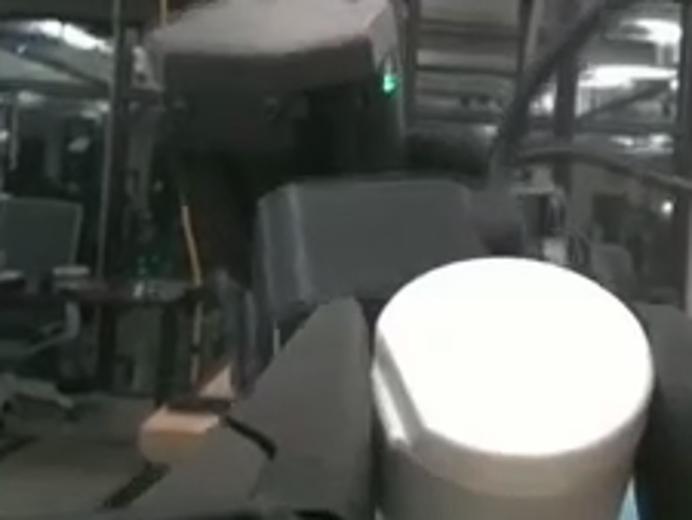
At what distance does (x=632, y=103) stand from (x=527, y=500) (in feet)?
16.19

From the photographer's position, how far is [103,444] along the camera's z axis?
4.46 m

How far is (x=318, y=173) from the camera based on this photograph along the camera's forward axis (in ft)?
0.83

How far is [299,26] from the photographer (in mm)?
252

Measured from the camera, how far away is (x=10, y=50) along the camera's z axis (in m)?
4.83

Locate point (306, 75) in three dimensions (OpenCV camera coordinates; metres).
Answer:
(-0.009, -0.045, 0.242)

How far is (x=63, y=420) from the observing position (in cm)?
472.2

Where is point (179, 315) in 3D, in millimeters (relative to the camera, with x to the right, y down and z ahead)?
(-729, 239, 4633)

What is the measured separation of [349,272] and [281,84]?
2.54 inches

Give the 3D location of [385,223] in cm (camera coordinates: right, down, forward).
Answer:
(0.9, -0.8, 20.4)

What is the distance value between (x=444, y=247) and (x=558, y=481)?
0.12 metres

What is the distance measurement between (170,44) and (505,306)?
0.17m

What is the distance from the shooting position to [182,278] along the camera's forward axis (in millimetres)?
4692

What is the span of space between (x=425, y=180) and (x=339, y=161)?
4.7 centimetres

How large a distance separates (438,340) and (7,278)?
4620 mm

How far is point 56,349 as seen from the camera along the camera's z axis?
4.65 meters

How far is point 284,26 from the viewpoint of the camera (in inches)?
9.96

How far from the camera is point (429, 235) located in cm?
20.4
